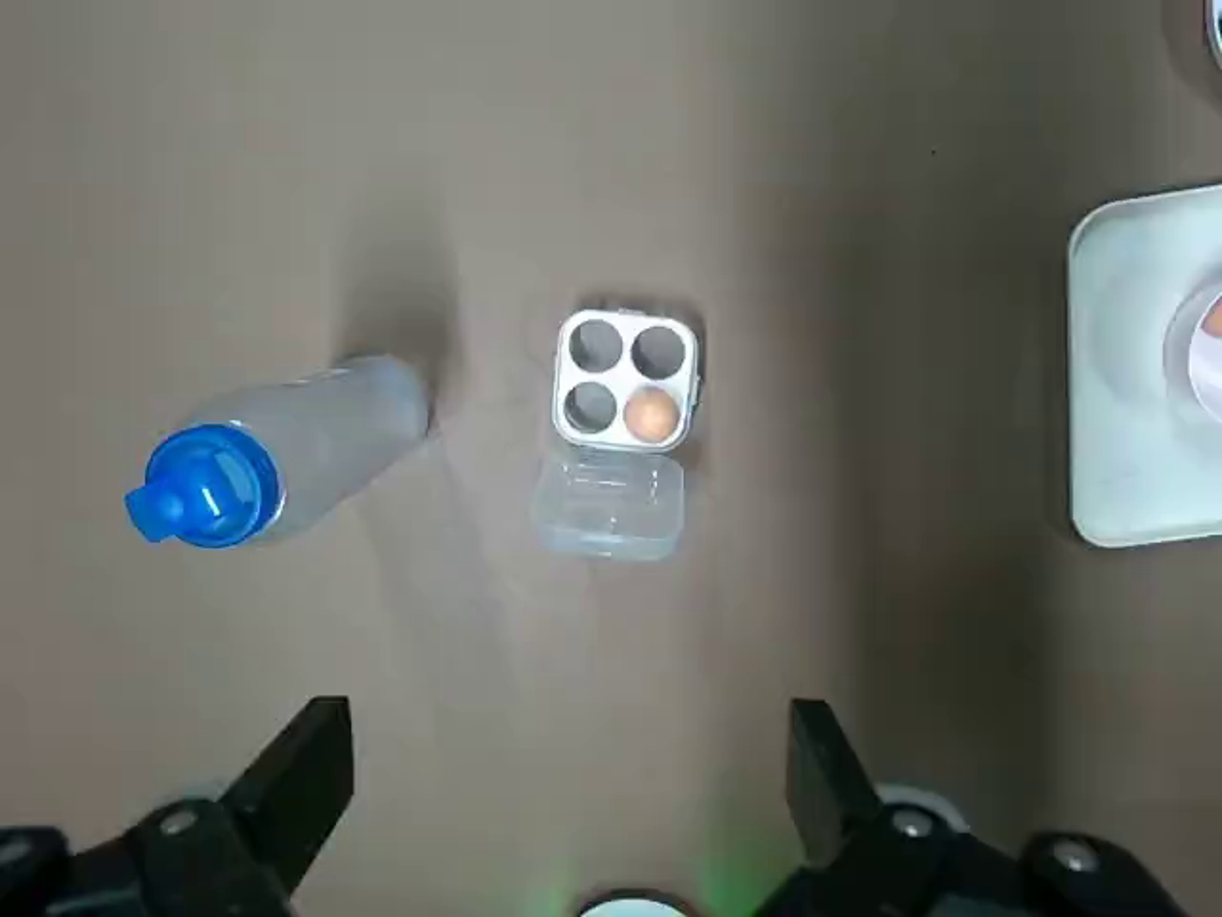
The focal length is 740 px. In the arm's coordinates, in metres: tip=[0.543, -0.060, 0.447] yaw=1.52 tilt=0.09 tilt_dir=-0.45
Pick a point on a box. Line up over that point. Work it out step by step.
Box: at (627, 327)
Spot straight below the gripper: (632, 421)
Gap right in the image ≈ -0.003 m
Gap up in the image ≈ 0.068 m
Image right, in the arm's axes = (cos(yaw), sin(yaw)) = (cos(1.52), sin(1.52)) = (0.051, 0.999)
Image up, in the arm's axes = (-sin(yaw), cos(yaw)) = (-0.999, 0.051)
Move = gap right × image right + gap up × image up = -0.003 × (0.051, 0.999) + 0.068 × (-0.999, 0.051) = (-0.068, 0.000) m
Goal = tip + move = (0.543, -0.060) + (-0.068, 0.000) = (0.475, -0.060) m
Distance to move = √((-0.068)² + 0.000²) = 0.068 m
Lined up before the move (within 0.02 m)? 0.068 ≥ 0.02, so no
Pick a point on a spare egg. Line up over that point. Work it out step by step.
Spare egg: at (653, 411)
Spot straight below the gripper: (632, 421)
Gap right in the image ≈ 0.017 m
Gap up in the image ≈ 0.007 m
Image right, in the arm's axes = (cos(yaw), sin(yaw)) = (cos(1.52), sin(1.52)) = (0.051, 0.999)
Image up, in the arm's axes = (-sin(yaw), cos(yaw)) = (-0.999, 0.051)
Move = gap right × image right + gap up × image up = 0.017 × (0.051, 0.999) + 0.007 × (-0.999, 0.051) = (-0.006, 0.017) m
Goal = tip + move = (0.543, -0.060) + (-0.006, 0.017) = (0.537, -0.043) m
Distance to move = √((-0.006)² + 0.017²) = 0.018 m
Lined up before the move (within 0.02 m)? 0.018 < 0.02, so yes
